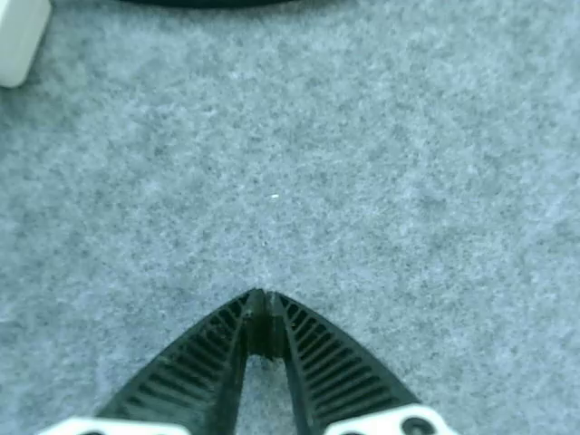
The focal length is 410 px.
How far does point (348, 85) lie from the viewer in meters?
0.130

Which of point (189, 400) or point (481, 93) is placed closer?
point (189, 400)

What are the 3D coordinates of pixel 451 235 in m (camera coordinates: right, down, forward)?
(0.050, 0.006, 0.136)

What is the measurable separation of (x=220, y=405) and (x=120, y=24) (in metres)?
0.109

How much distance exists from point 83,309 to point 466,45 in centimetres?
14.6

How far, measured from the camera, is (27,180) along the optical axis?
0.119 meters

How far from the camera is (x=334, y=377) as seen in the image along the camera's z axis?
8.8cm

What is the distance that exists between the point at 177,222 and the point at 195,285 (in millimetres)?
20

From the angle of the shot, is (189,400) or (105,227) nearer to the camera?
(189,400)

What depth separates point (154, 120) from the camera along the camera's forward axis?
123 mm

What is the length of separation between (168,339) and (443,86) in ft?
0.389

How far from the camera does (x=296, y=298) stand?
13.0 centimetres

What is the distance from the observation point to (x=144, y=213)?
0.404ft

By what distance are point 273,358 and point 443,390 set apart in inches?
2.36

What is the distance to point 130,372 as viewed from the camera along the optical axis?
12.3cm

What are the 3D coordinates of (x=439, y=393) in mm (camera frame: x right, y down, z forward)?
(46, 58, 135)

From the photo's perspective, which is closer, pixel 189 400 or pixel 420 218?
pixel 189 400

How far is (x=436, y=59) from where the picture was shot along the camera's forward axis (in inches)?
5.27

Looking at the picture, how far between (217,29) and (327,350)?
0.098m

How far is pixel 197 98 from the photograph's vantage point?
0.124m

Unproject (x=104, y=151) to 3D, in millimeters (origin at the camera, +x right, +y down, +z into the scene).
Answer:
(-58, -20, 122)
